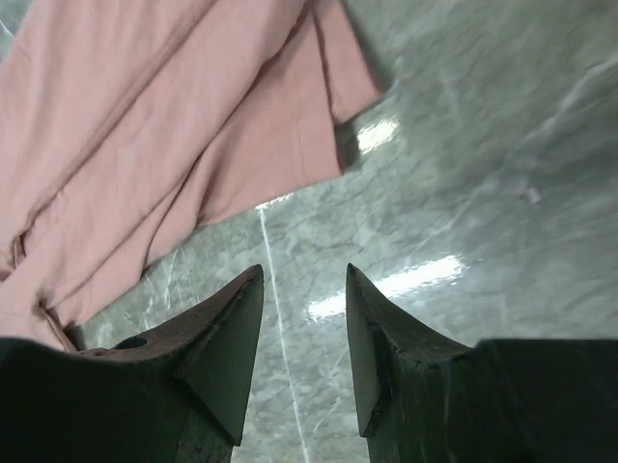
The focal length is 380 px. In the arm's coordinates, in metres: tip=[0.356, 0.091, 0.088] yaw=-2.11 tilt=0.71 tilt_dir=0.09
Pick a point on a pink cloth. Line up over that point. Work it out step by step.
Pink cloth: at (157, 118)
Going straight down, the gripper lands at: (371, 223)
Error right in the image ≈ -0.132 m
Error up in the image ≈ 0.056 m
Image right, in the arm's axes = (cos(yaw), sin(yaw)) = (cos(-2.11), sin(-2.11)) = (-0.513, -0.858)
Image up, in the arm's axes = (-sin(yaw), cos(yaw)) = (0.858, -0.513)
Move = error right × image right + error up × image up = -0.132 × (-0.513, -0.858) + 0.056 × (0.858, -0.513) = (0.116, 0.085) m
New position = tip + move = (0.356, 0.091) + (0.116, 0.085) = (0.472, 0.176) m
Length of the move = √(0.116² + 0.085²) = 0.144 m
Already lined up (within 0.02 m)? 0.144 ≥ 0.02, so no
